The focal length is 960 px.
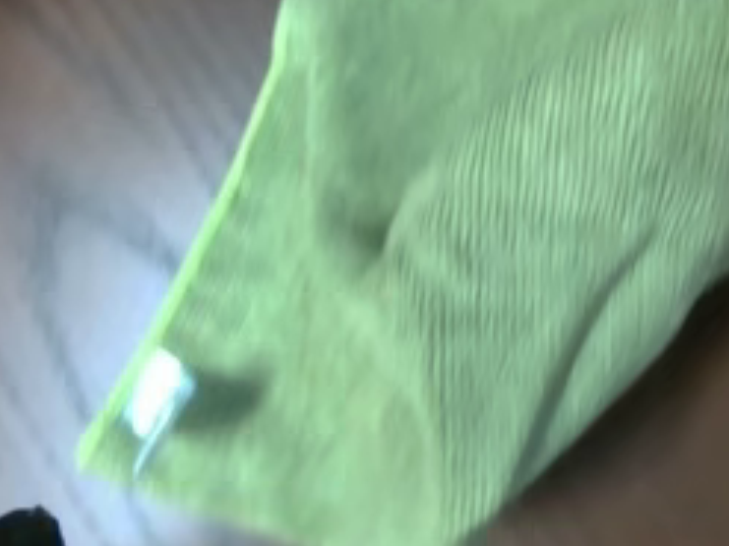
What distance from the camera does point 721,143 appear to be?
17.9cm

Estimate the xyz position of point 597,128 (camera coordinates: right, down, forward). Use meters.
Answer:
(0.046, -0.028, 0.181)

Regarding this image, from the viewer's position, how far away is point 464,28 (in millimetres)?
244

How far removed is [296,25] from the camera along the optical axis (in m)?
0.257

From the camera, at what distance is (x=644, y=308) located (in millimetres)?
197

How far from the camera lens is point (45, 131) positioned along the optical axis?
1.002ft

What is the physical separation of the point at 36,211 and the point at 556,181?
0.594ft

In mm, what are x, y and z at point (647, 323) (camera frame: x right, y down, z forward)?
(61, 11, 199)

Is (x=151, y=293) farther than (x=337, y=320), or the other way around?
(x=151, y=293)

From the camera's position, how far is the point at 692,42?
17.2 cm

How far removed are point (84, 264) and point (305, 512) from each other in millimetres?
101

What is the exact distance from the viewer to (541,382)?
197mm

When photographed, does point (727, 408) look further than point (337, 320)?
No

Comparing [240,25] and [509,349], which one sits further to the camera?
[240,25]

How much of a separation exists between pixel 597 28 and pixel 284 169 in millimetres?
120

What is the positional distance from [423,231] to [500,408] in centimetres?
4.0

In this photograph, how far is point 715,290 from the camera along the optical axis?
24.5 cm

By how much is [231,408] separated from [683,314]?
137 mm

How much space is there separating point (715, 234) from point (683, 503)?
3.68 inches

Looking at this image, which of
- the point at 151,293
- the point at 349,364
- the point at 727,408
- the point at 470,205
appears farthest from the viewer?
the point at 151,293

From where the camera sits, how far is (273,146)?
0.914 ft

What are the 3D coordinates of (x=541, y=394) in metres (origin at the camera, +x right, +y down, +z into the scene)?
(0.037, 0.025, 0.197)

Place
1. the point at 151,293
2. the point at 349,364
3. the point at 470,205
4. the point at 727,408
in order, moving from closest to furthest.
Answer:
the point at 470,205
the point at 727,408
the point at 349,364
the point at 151,293
